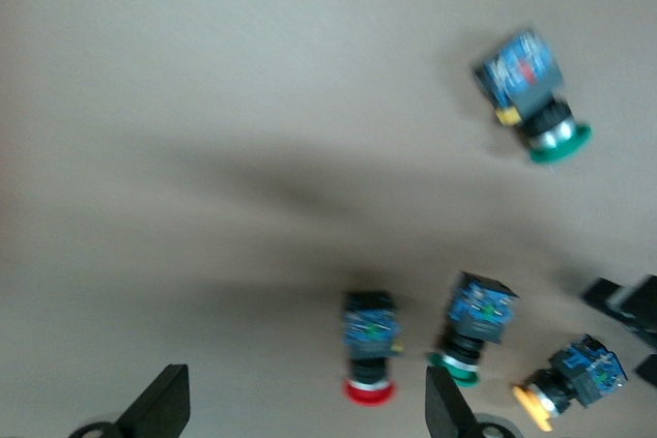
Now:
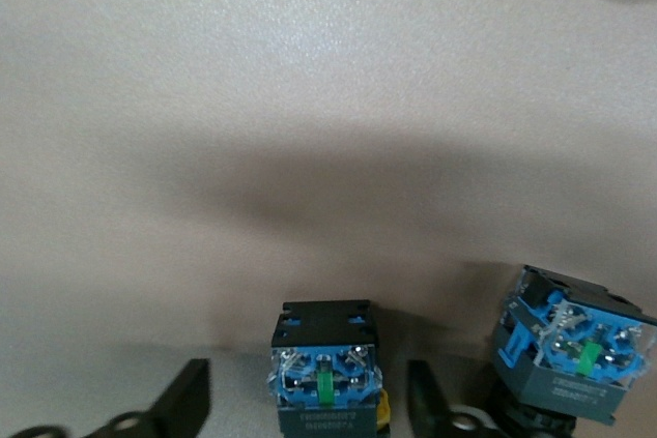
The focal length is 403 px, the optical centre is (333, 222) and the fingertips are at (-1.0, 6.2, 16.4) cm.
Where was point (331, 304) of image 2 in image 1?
[370, 292]
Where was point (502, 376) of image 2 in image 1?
[450, 323]
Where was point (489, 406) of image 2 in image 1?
[445, 338]
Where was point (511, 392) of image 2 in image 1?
[454, 330]
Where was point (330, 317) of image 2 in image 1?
[370, 297]
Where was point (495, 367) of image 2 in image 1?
[447, 318]
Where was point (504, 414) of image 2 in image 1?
[451, 341]
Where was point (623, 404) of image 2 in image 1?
[504, 333]
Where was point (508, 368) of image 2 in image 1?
[452, 319]
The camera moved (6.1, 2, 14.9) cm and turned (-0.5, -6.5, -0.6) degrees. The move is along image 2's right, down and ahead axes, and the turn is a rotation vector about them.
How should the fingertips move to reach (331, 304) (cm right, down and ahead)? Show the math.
Match in image 1: (370, 292)
Lens distortion: small
With the camera's turn undone = (370, 292) rotated by (0.5, 6.5, 0.6) degrees = (416, 290)
Parallax in x = 416 - 331 = 85 px
Pixels from centre = 416 - 333 = 83 px
Depth = (focal length * move right - pixels from centre * move ahead) / parallax = (403 * 6.1 - 83 * 14.9) / 85 = (2458.3 - 1236.7) / 85 = 1221.6 / 85 = 14.4 cm
Right of the camera = (x - centre x) * depth / focal length = (331 - 333) * 14.4 / 403 = -0.1 cm
Down from the camera = (y - centre y) * depth / focal length = (304 - 222) * 14.4 / 403 = 2.9 cm
From the fingertips = (right, down, depth) - fingertips = (-0.1, 2.9, 14.4) - (-1.0, 6.2, 16.4) = (0.9, -3.3, -2.0) cm
Between the fingers? no
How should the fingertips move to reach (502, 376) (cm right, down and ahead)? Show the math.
Match in image 1: (450, 323)
Lens distortion: small
With the camera's turn undone = (450, 323) rotated by (0.5, 6.5, 0.6) degrees = (500, 325)
Parallax in y = 325 - 376 = -51 px
Pixels from centre = 325 - 222 = 103 px
Depth = (focal length * move down - pixels from centre * move ahead) / parallax = (403 * 2 - 103 * 14.9) / (-51) = (806 - 1534.7) / (-51) = -728.7 / (-51) = 14.3 cm
Right of the camera = (x - centre x) * depth / focal length = (502 - 333) * 14.3 / 403 = 6.0 cm
Down from the camera = (y - centre y) * depth / focal length = (376 - 222) * 14.3 / 403 = 5.5 cm
From the fingertips = (right, down, depth) - fingertips = (6.0, 5.5, 14.3) - (-1.0, 6.2, 16.4) = (7.0, -0.7, -2.1) cm
Between the fingers? no
